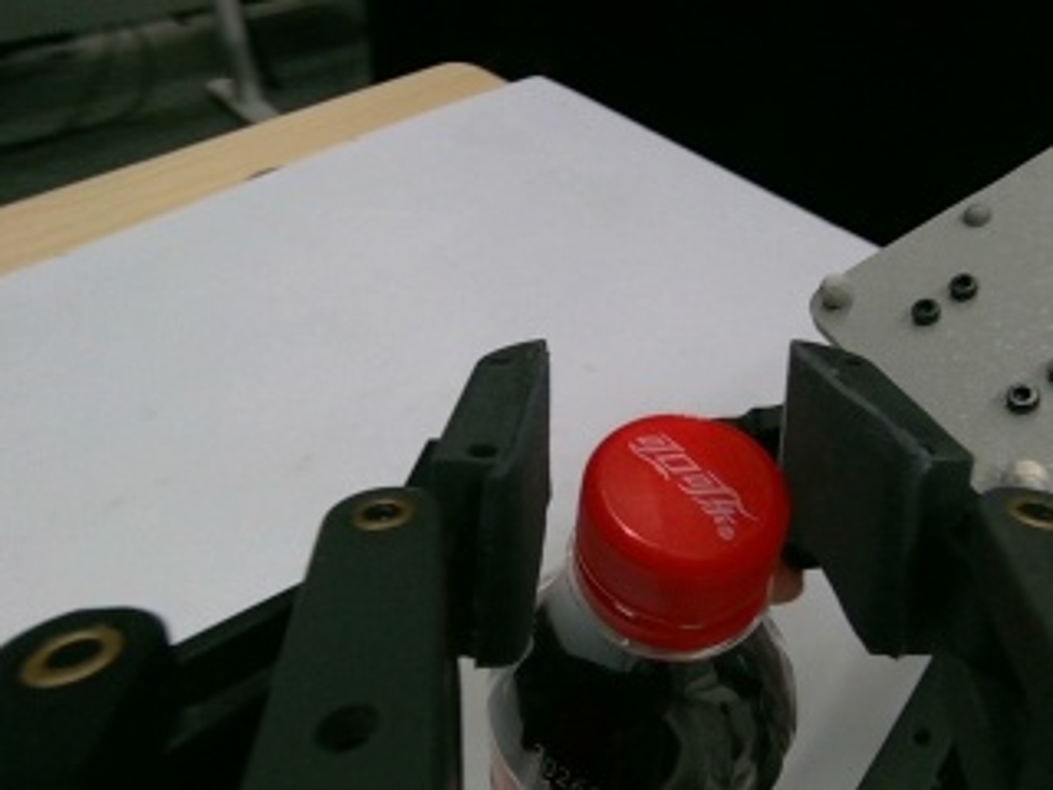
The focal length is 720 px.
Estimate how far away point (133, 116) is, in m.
1.527
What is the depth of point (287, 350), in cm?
37.9
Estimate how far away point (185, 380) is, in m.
0.356
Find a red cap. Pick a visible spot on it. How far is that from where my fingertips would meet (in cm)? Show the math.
Where the fingertips would meet: pixel (682, 408), depth ≈ 11.2 cm
Red cap: pixel (682, 495), depth ≈ 10.4 cm
Ahead = object depth - fingertip depth = 10.4 - 11.2 = -0.8 cm
Right of the fingertips ≈ -0.1 cm
Down from the fingertips ≈ 1.3 cm
Distance = √(ahead² + right² + down²) = √((-0.8)² + (-0.1)² + 1.3²) = 1.5 cm
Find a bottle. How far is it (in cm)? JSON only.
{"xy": [640, 702], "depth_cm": 11.8}
